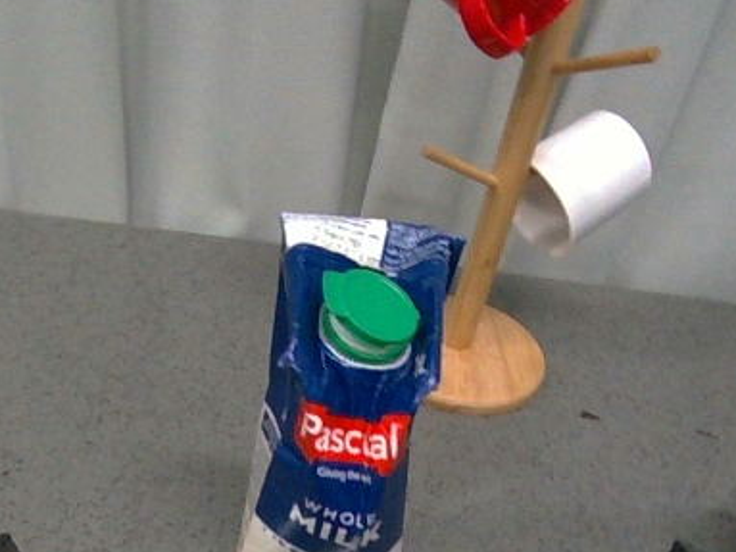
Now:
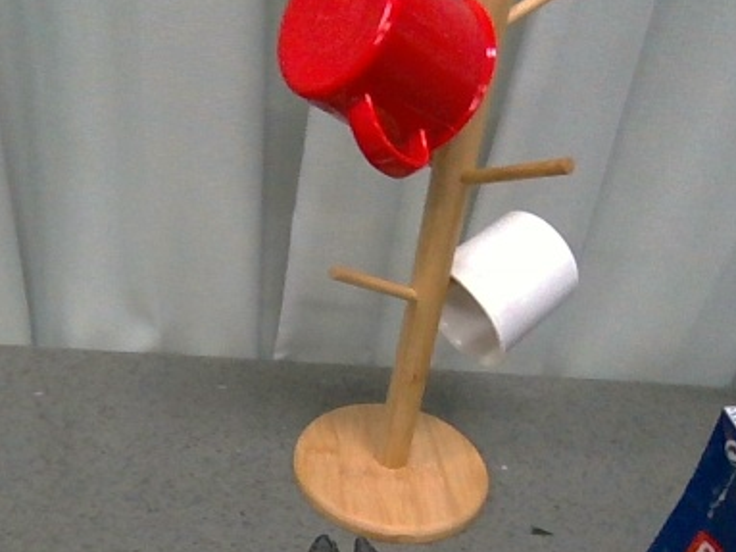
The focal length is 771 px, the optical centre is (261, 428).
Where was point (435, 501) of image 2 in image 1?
[494, 380]
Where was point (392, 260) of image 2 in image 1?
[473, 160]
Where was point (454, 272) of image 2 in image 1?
[535, 162]
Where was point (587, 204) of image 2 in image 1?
[669, 114]
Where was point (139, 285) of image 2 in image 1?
[232, 171]
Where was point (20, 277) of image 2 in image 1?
[123, 157]
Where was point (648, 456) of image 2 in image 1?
[699, 363]
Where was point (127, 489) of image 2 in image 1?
[215, 349]
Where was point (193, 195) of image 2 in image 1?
[291, 85]
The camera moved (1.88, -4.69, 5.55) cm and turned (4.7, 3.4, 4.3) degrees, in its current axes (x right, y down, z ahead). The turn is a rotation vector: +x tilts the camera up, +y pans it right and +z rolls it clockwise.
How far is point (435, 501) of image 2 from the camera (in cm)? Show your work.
Match in image 1: (494, 380)
Lens distortion: small
With the camera's turn undone = (494, 380) rotated by (-4.7, -3.4, -4.3) degrees = (443, 428)
Shift in y = 428 − 501 = -73 px
Pixels from centre = 428 − 428 = 0 px
Depth = (focal length × move down − pixels from centre × move ahead) ÷ shift = (771 × (-4.69) − 0 × 5.55) ÷ (-73) = (-3615.99 − 0) ÷ (-73) = -3615.99 ÷ (-73) = 49.5 cm
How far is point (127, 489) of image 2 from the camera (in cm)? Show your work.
Match in image 1: (215, 349)
Lens distortion: small
With the camera's turn undone = (215, 349) rotated by (-4.7, -3.4, -4.3) degrees = (166, 418)
Shift in y = 418 − 489 = -71 px
Pixels from centre = 418 − 428 = -10 px
Depth = (focal length × move down − pixels from centre × move ahead) ÷ shift = (771 × (-4.69) − (-10) × 5.55) ÷ (-71) = (-3615.99 − (-55.5)) ÷ (-71) = -3560.49 ÷ (-71) = 50.1 cm
